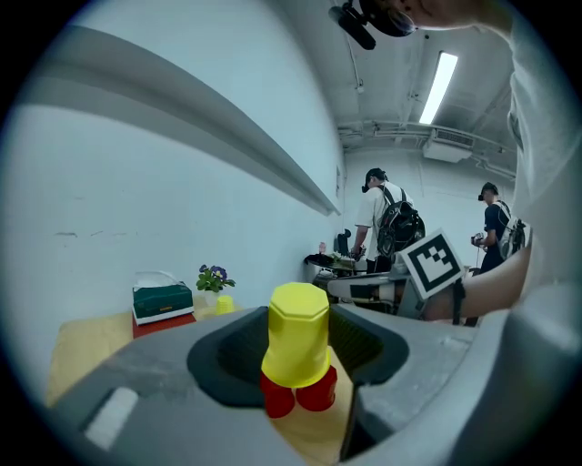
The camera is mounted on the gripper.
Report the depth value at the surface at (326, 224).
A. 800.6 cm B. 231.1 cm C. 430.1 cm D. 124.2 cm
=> B
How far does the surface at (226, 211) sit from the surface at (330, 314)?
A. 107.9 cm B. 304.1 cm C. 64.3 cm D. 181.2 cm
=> C
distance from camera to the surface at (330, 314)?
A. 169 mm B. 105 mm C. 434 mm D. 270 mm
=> B
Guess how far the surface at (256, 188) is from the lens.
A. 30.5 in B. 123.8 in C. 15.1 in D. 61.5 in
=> A
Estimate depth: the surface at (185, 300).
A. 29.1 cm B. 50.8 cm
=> A
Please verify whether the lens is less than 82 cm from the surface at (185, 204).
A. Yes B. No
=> A
